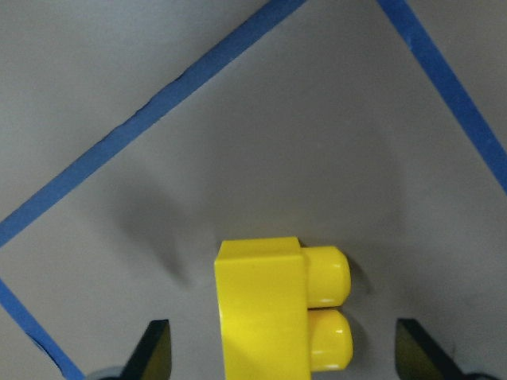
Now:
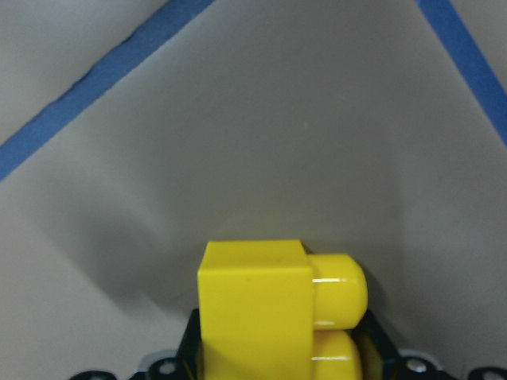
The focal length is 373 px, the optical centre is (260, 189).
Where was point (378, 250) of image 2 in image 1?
[379, 248]
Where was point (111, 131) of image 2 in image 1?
[163, 148]
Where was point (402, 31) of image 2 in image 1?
[397, 70]
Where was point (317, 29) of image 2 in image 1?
[329, 69]
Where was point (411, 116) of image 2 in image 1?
[406, 138]
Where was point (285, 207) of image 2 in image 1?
[302, 211]
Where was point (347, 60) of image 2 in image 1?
[353, 93]
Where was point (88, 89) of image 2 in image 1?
[147, 115]
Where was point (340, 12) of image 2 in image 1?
[347, 56]
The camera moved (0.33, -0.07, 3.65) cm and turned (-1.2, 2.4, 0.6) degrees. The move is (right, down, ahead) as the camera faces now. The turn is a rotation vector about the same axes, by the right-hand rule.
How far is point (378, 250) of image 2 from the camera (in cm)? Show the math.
Same point in image 1: (379, 248)
Lens distortion: small
With the camera's turn undone = (379, 248) rotated by (1.2, -2.4, -0.6) degrees = (362, 238)
Shift in x = 362 - 378 = -16 px
Pixels from centre = 362 - 260 = 102 px
Depth = (focal length * move right - pixels from centre * move ahead) / shift = (373 * 0.33 - 102 * 3.65) / (-16) = (123.09 - 372.3) / (-16) = -249.21 / (-16) = 15.6 cm
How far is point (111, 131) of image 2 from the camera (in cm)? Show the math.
Same point in image 1: (163, 148)
Lens distortion: small
With the camera's turn undone = (163, 148) rotated by (1.2, -2.4, -0.6) degrees = (145, 141)
Shift in x = 145 - 111 = 34 px
Pixels from centre = 145 - 260 = -115 px
Depth = (focal length * move right - pixels from centre * move ahead) / shift = (373 * 0.33 - (-115) * 3.65) / 34 = (123.09 - (-419.75)) / 34 = 542.84 / 34 = 16.0 cm
